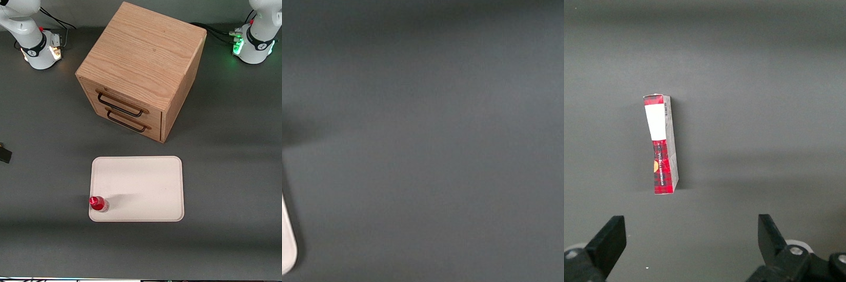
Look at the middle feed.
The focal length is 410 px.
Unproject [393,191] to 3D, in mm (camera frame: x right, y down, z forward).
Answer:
(-38, 67, 533)

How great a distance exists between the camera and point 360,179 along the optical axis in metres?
0.532

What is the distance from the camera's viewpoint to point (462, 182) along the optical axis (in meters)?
0.533

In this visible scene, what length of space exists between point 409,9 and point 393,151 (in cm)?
17.8

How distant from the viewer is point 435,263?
541 mm

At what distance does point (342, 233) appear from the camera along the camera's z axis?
1.760 ft

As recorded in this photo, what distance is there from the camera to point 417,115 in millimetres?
526

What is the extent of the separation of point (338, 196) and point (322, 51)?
0.185 m

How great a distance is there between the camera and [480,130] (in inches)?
20.79

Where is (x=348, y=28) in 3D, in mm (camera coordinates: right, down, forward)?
(-91, -138, 517)

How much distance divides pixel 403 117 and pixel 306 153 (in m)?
0.133

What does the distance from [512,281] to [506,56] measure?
11.95 inches

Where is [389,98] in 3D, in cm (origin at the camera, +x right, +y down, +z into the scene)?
(-4.2, -5.3, 52.4)

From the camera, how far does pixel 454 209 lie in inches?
21.09

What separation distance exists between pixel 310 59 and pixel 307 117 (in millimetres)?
72

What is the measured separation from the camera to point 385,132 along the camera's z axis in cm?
52.7

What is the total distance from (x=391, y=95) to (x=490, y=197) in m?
0.186

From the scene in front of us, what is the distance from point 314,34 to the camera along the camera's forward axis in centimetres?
51.7
